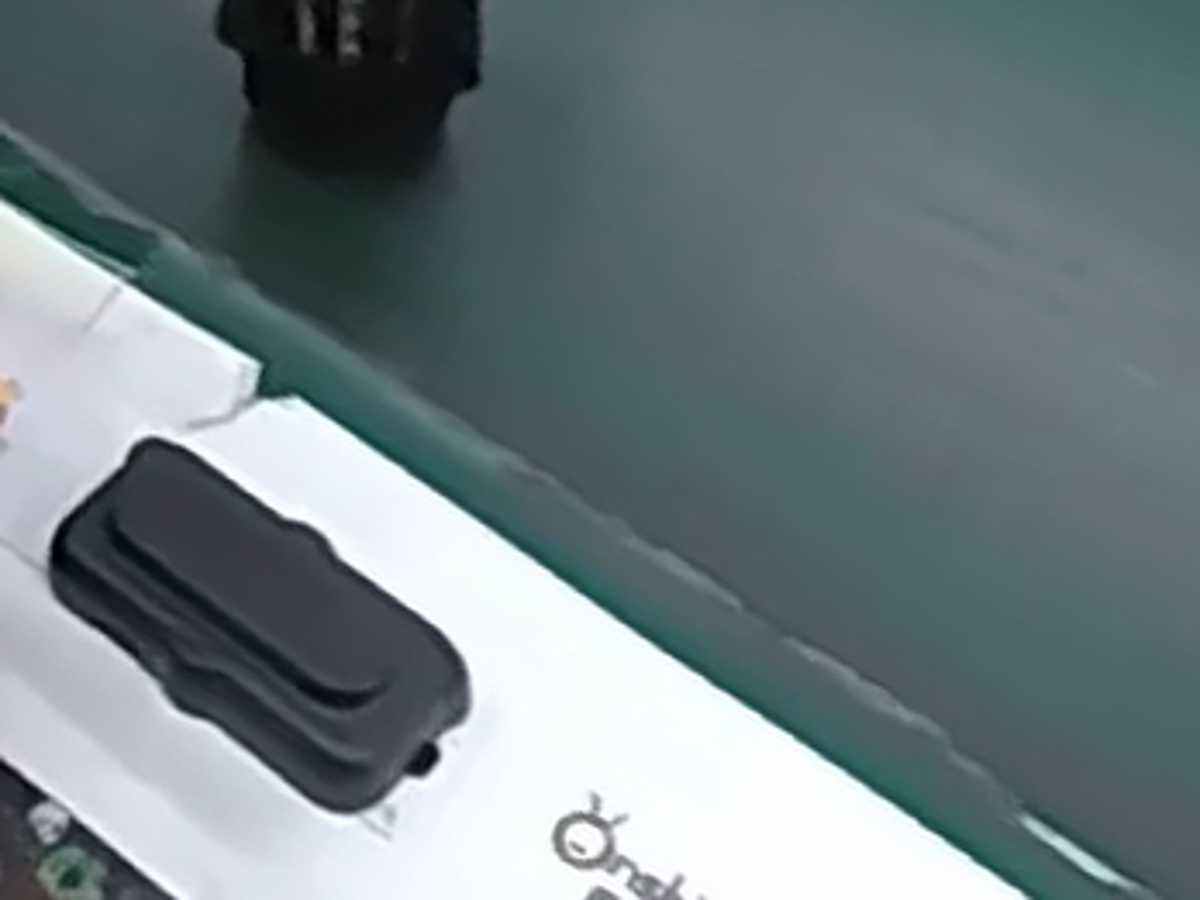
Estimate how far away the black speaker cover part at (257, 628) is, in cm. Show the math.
Edges: (86, 495), (430, 769)
Physical span ≈ 10.9 cm
Span in pixels = √((430 − 86)² + (769 − 495)²) = 440 px
Focal length ≈ 2200 px
Distance = focal length × physical span ÷ span in pixels = 2200 × 10.9 ÷ 440 = 54.5 cm
